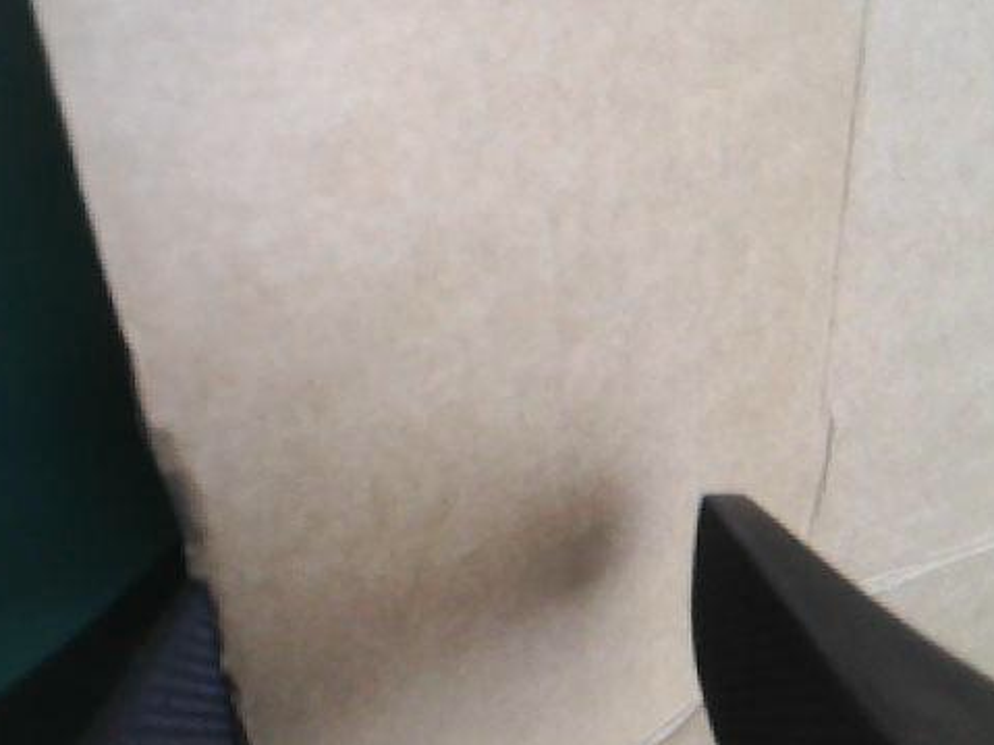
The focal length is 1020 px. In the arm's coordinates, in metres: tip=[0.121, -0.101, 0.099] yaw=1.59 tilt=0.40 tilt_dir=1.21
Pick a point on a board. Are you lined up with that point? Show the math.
Board: at (474, 239)
Going straight down, the gripper lands at: (463, 556)
Gap right in the picture ~ 0.004 m
Gap up in the picture ~ 0.040 m
Picture right, in the arm's axes = (cos(yaw), sin(yaw)) = (cos(1.59), sin(1.59)) = (-0.019, 1.000)
Picture up, in the arm's axes = (-sin(yaw), cos(yaw)) = (-1.000, -0.019)
Move = gap right * picture right + gap up * picture up = 0.004 * (-0.019, 1.000) + 0.040 * (-1.000, -0.019) = (-0.040, 0.003) m
New position = tip + move = (0.121, -0.101) + (-0.040, 0.003) = (0.081, -0.098) m
Length of the move = sqrt((-0.040)**2 + 0.003**2) = 0.040 m
Lined up (within 0.02 m)? 0.040 >= 0.02, so no
